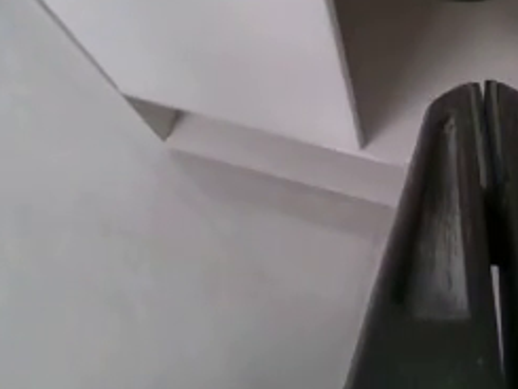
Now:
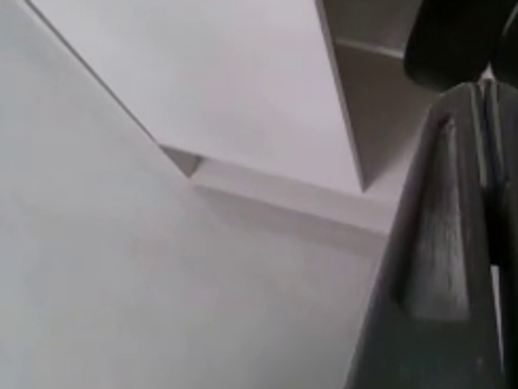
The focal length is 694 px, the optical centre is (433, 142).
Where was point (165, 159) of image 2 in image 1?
[136, 117]
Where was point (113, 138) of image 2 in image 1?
[80, 99]
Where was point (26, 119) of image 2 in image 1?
out of view
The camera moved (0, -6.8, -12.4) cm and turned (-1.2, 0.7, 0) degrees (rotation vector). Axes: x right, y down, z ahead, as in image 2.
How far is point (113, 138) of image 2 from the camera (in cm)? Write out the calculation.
Match in image 1: (80, 99)
Lens distortion: small
With the camera's turn undone = (80, 99) rotated by (1.2, -0.7, 0) degrees = (69, 84)
Parallax in y = 84 - 138 = -54 px
Pixels from centre = 84 - 142 = -58 px
Depth = (focal length * move down - pixels from centre * move ahead) / parallax = (694 * (-6.8) - (-58) * (-12.4)) / (-54) = (-4719.2 - 719.2) / (-54) = -5438.4 / (-54) = 100.7 cm
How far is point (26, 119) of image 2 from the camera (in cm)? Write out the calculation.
Match in image 1: out of view, so can't triangulate
Depth by eye ≈ 102.8 cm
